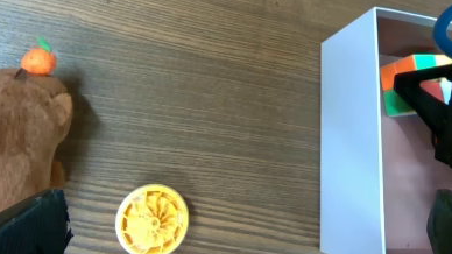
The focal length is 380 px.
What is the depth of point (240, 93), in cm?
33.8
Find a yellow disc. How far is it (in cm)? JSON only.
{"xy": [152, 219], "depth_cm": 27.0}
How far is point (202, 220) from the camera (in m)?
0.304
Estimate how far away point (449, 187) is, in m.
0.374
